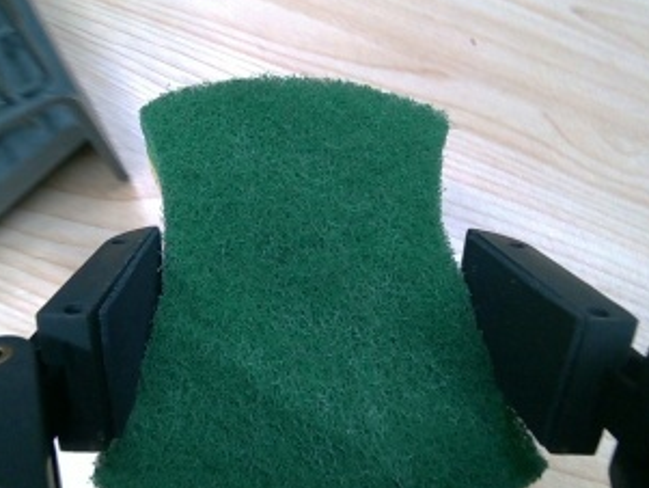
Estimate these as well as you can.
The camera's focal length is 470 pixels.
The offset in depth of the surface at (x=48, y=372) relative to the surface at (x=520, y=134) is -143 millimeters.
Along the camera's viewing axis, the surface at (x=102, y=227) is 176 millimeters out.
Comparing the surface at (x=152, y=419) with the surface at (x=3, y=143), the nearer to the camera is the surface at (x=152, y=419).
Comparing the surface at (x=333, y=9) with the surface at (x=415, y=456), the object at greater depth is the surface at (x=333, y=9).
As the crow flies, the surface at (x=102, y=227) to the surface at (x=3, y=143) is 46 millimeters.
